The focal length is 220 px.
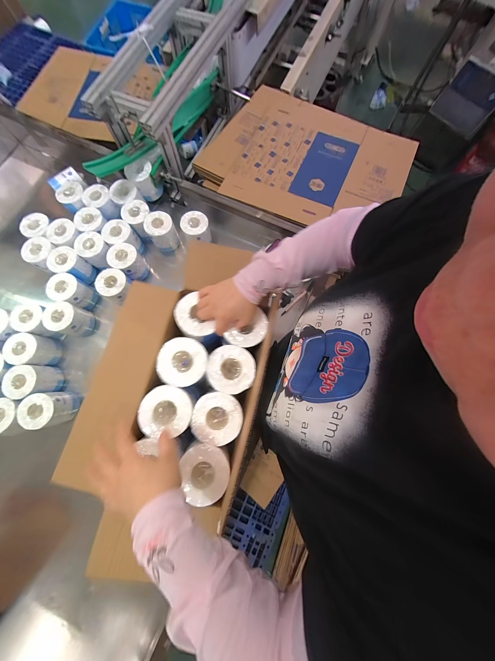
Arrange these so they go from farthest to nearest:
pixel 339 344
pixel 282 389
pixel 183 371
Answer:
pixel 183 371
pixel 282 389
pixel 339 344

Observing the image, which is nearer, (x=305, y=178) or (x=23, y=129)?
(x=305, y=178)

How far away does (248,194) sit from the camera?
0.81 m

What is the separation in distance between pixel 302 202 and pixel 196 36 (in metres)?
0.76

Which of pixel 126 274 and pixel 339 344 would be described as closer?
pixel 339 344

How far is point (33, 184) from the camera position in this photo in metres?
1.11

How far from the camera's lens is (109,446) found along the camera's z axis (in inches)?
12.39

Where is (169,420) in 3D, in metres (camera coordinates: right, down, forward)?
(-0.149, 0.172, 0.419)

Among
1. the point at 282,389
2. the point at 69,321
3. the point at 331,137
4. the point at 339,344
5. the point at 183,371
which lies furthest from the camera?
the point at 331,137

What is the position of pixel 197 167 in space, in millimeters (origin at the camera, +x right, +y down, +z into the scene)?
(-193, -627, 844)

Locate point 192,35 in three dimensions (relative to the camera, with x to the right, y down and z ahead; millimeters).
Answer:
(-209, -1116, 829)

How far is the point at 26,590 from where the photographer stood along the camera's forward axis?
65.5 cm

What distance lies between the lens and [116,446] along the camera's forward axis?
312mm

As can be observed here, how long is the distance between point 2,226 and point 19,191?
19.5 centimetres

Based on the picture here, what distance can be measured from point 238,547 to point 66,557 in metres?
0.77

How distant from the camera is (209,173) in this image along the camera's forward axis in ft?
2.76

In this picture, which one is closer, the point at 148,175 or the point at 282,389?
the point at 282,389

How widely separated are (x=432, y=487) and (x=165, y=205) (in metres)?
1.21

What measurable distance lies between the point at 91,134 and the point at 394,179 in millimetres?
1423

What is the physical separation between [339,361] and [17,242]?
1568 mm

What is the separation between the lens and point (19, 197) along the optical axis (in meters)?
1.07

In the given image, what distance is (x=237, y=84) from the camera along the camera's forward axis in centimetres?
112.3

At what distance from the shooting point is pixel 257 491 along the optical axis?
1.21 metres
